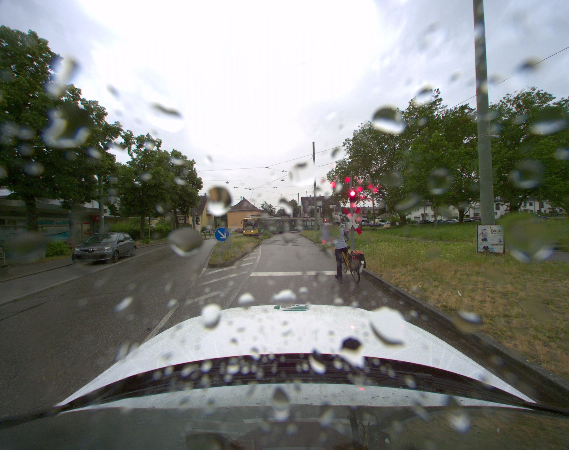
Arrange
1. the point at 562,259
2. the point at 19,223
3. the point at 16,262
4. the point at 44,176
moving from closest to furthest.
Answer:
the point at 562,259 < the point at 16,262 < the point at 44,176 < the point at 19,223

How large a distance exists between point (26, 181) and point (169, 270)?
473 inches

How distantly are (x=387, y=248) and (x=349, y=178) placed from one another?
79.4 ft

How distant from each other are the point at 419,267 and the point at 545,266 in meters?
2.92

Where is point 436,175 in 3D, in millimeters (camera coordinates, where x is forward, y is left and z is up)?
(19551, -13592, 4384)

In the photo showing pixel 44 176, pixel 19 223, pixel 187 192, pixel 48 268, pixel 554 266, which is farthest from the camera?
pixel 187 192

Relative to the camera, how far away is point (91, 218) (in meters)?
22.8

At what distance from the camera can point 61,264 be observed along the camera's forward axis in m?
10.4

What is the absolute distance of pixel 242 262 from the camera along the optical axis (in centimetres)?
882

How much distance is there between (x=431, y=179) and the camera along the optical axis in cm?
1940

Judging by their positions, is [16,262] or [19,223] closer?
[16,262]

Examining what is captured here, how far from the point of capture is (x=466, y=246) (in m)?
7.45

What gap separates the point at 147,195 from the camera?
22.0m

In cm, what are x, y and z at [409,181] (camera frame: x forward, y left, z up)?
(2298, -1303, 454)

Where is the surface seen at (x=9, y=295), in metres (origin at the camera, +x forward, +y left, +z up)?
(5.72, 7.49, -1.90)

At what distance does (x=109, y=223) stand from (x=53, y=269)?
82.5 feet

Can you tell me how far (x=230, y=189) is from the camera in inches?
346

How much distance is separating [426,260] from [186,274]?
8264 mm

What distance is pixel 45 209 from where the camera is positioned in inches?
682

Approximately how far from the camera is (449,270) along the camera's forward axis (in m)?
5.60

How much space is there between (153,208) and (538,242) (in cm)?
2843

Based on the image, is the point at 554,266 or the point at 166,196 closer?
the point at 554,266

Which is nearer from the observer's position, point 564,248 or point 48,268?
point 564,248
